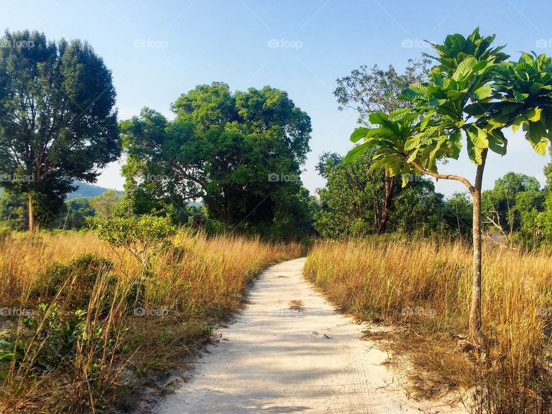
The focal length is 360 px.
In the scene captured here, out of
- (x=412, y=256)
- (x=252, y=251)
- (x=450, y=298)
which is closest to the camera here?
(x=450, y=298)

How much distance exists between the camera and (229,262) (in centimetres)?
930

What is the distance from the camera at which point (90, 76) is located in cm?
2282

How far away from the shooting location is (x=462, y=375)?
322 cm

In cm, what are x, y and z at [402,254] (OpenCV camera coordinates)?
(256, 96, 724)

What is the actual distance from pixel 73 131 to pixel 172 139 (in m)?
6.17

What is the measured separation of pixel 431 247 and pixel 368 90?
8022 millimetres

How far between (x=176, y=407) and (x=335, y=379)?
61.2 inches

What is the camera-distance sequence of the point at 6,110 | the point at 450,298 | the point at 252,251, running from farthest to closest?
1. the point at 6,110
2. the point at 252,251
3. the point at 450,298

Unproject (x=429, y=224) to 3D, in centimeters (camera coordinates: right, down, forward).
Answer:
(573, 68, 1346)

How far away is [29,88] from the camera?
21.5 meters

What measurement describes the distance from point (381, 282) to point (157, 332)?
3.86 meters

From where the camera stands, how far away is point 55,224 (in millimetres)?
23048

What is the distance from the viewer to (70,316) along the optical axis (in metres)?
3.49

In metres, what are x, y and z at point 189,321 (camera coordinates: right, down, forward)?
(-1.24, 1.63, 5.03)

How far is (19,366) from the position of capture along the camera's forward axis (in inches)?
110

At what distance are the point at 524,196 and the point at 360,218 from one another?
18.7m

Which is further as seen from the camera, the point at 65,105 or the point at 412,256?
the point at 65,105

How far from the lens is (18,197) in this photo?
29.0 meters

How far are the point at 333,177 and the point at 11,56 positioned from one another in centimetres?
2049

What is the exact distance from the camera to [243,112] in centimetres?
2780

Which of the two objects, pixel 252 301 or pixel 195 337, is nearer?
pixel 195 337

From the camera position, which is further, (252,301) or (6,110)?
(6,110)
